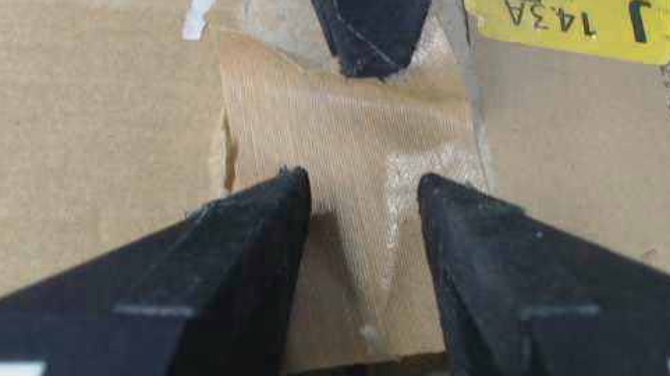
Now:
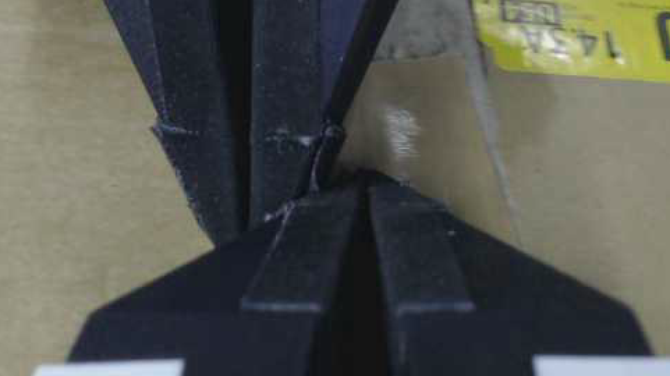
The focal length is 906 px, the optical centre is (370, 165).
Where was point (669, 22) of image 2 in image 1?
[641, 9]
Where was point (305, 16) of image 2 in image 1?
moved
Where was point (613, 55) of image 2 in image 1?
[589, 33]
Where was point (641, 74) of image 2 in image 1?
[614, 52]
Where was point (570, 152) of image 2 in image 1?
[542, 122]
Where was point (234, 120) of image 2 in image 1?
moved
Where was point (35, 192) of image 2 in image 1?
[36, 142]
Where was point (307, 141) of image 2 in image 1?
moved
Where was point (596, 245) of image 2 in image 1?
[564, 206]
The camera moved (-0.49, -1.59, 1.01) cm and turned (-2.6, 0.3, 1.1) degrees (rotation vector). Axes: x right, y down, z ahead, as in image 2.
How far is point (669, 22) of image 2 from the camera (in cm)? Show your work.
Same point in image 1: (641, 9)
Lens distortion: small
With the camera's turn undone = (641, 9) rotated by (2.6, -0.3, -1.1) degrees = (635, -39)
Shift in y = -39 - 22 = -61 px
Pixels from centre = -39 - 165 = -204 px
Depth = (focal length * move down - pixels from centre * move ahead) / shift = (906 * (-1.59) - (-204) * 1.01) / (-61) = (-1440.54 - (-206.04)) / (-61) = -1234.5 / (-61) = 20.2 cm
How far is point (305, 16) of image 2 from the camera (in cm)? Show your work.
Same point in image 1: it moved, so can't triangulate
Depth: about 11.9 cm
